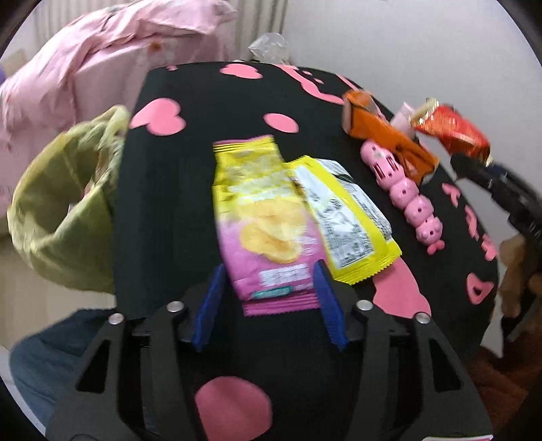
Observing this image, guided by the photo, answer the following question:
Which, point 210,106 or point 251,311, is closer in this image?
point 251,311

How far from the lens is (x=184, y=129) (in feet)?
0.635

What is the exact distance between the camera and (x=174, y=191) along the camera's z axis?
5.89 inches

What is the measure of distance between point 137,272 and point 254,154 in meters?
0.122

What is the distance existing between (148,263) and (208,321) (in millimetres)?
65

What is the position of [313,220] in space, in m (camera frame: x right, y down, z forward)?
(0.031, 0.002, 0.141)

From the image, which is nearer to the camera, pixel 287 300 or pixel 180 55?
pixel 287 300

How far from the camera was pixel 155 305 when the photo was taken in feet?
0.338

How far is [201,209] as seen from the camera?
14.7 centimetres

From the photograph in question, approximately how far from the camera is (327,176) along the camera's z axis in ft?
0.548

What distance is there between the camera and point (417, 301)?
13.6cm

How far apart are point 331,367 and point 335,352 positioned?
0.034 feet

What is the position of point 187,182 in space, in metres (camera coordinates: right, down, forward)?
(-0.065, -0.028, 0.157)

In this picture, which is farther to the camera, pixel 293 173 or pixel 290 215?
pixel 293 173

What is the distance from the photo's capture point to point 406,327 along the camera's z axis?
61 millimetres

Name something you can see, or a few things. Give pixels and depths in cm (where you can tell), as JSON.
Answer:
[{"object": "green bag", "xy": [68, 203]}, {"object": "yellow wrapper", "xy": [345, 217], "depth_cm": 14.4}, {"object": "black table", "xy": [176, 190], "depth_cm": 15.1}]

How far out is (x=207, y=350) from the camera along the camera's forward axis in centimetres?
9.6

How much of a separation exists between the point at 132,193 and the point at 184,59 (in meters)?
0.395
